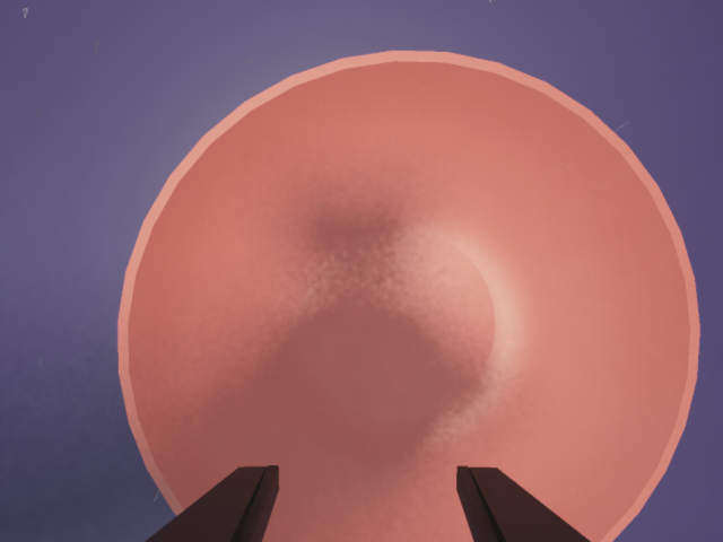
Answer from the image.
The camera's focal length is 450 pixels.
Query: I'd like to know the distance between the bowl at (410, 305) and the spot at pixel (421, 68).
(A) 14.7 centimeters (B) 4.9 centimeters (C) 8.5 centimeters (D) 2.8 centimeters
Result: (C) 8.5 centimeters
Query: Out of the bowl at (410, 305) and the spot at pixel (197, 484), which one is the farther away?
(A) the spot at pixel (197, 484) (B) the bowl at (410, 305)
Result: (B) the bowl at (410, 305)
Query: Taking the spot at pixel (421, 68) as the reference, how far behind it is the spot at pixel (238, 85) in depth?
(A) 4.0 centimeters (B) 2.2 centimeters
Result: (A) 4.0 centimeters
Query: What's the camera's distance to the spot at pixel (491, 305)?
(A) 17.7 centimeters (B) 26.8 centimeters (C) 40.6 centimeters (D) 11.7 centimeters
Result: (A) 17.7 centimeters
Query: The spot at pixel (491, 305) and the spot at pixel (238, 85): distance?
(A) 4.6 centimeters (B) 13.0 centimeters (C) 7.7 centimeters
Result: (B) 13.0 centimeters
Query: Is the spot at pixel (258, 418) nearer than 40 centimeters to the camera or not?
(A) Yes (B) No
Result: (A) Yes
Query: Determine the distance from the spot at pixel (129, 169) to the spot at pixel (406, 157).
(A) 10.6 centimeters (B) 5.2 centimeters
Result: (A) 10.6 centimeters
